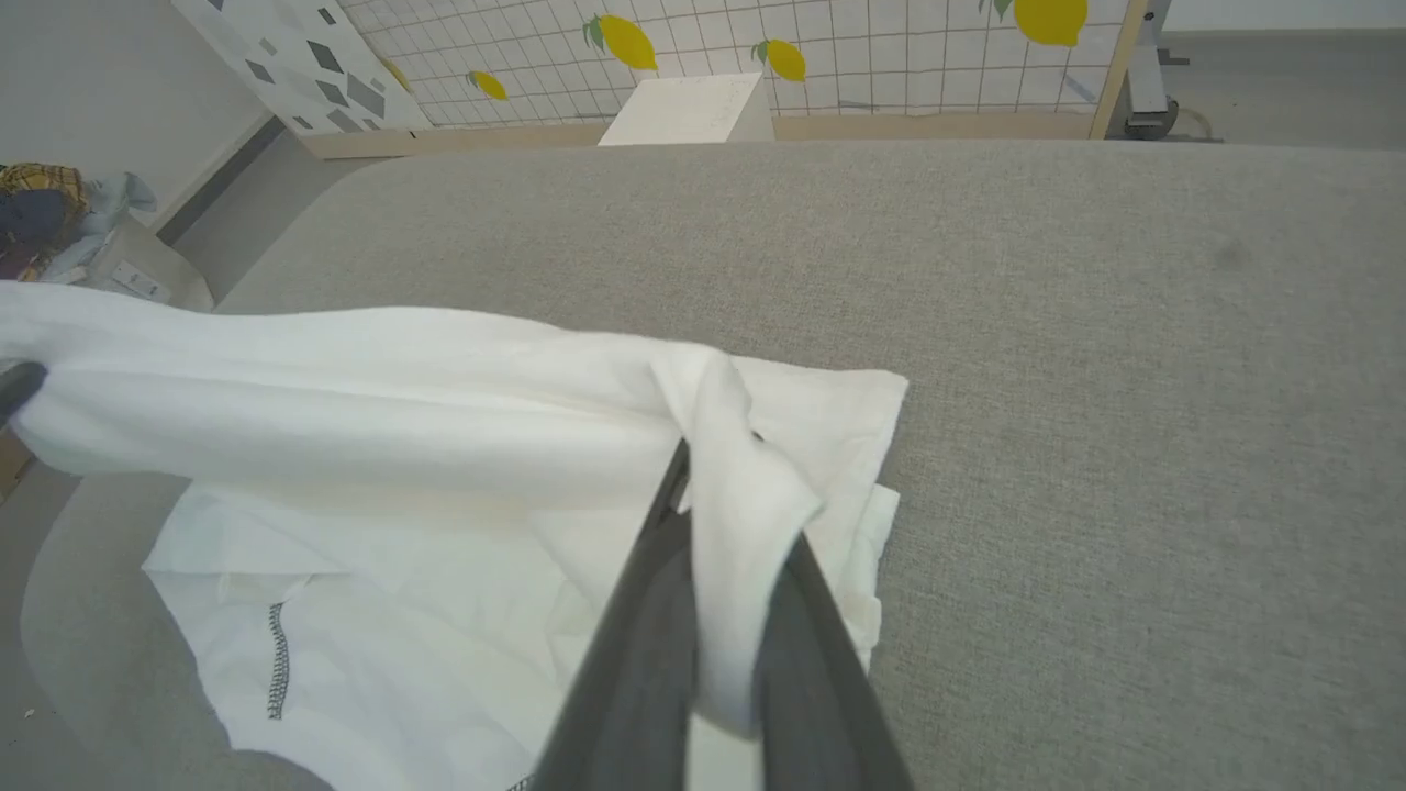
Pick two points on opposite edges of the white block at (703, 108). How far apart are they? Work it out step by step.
True size ≈ 24.5 cm
Endpoints: (620, 111), (770, 106)
Apparent size = sqrt((770 - 620)^2 + (111 - 106)^2) = 150 px
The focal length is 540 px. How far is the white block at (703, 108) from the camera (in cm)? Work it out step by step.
Depth = focal length * true size / apparent size = 540 * 24.5 / 150 = 88.2 cm
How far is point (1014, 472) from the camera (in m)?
0.198
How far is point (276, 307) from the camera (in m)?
0.428
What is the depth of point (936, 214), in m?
0.278
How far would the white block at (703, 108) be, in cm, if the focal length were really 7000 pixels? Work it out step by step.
Depth = focal length * true size / apparent size = 7000 * 24.5 / 150 = 1143.3 cm
